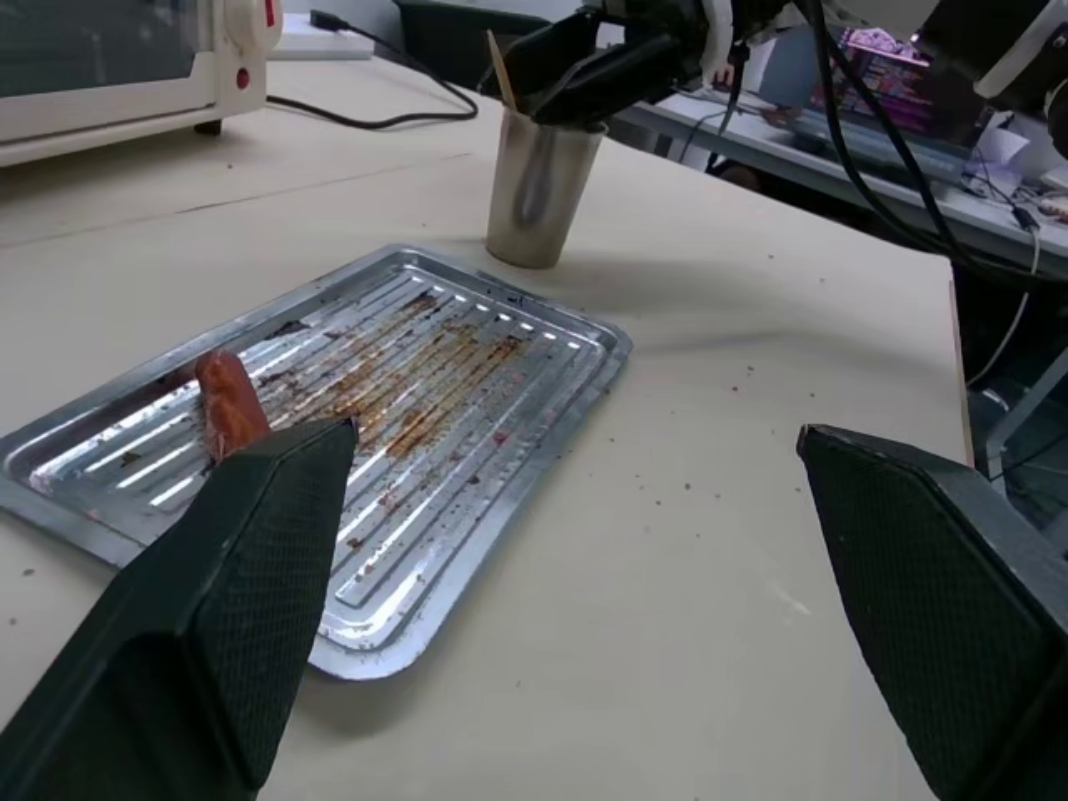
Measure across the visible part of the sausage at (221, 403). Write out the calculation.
Physical size ≈ 1.8 cm
Endpoints: (202, 411), (256, 390)
Size in pixels = √((256 - 202)² + (411 - 390)²) = 58 px
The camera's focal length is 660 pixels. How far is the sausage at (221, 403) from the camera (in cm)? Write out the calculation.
Distance = focal length · physical size / size in pixels = 660 · 1.8 / 58 = 20.5 cm
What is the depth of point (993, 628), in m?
0.06
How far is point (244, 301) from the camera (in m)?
0.29
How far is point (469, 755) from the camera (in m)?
0.16
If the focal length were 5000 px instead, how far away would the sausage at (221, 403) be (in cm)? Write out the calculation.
Distance = focal length · physical size / size in pixels = 5000 · 1.8 / 58 = 155.2 cm
